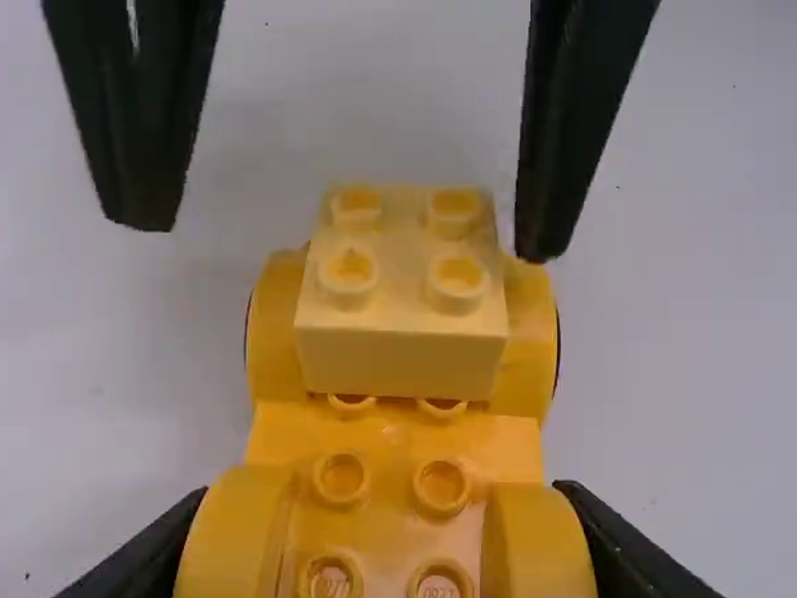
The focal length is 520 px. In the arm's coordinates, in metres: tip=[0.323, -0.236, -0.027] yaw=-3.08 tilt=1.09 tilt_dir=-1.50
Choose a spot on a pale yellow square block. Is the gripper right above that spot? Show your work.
Pale yellow square block: pixel (401, 360)
Where the gripper would land: (384, 513)
Offset right in the image ≈ 0.003 m
Offset up in the image ≈ 0.015 m
Image right, in the arm's axes = (cos(yaw), sin(yaw)) = (cos(-3.08), sin(-3.08)) = (-0.998, -0.062)
Image up, in the arm's axes = (-sin(yaw), cos(yaw)) = (0.062, -0.998)
Move = offset right × image right + offset up × image up = 0.003 × (-0.998, -0.062) + 0.015 × (0.062, -0.998) = (-0.002, -0.015) m
New position = tip + move = (0.323, -0.236) + (-0.002, -0.015) = (0.321, -0.251) m
Length of the move = √((-0.002)² + (-0.015)²) = 0.015 m
Lined up (within 0.02 m)? 0.015 < 0.02, so yes
